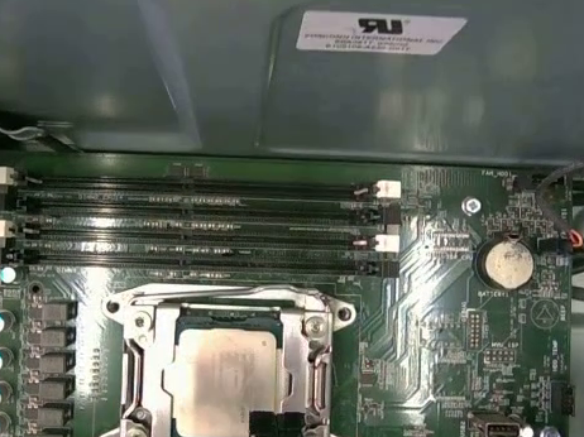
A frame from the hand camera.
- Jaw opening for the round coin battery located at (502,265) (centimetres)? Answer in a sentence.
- Measured across, the round coin battery located at (502,265) comes to 2.4 cm.
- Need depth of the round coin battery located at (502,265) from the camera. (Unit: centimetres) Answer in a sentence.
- The range from the camera to the round coin battery located at (502,265) is 20.2 cm.
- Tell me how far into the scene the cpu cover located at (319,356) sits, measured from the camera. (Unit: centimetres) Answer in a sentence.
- Looking through the camera, the cpu cover located at (319,356) is about 19.9 cm away.
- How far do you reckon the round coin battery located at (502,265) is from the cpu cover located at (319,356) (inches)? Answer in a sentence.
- The segment joining the round coin battery located at (502,265) and the cpu cover located at (319,356) has a length of 3.3 in.
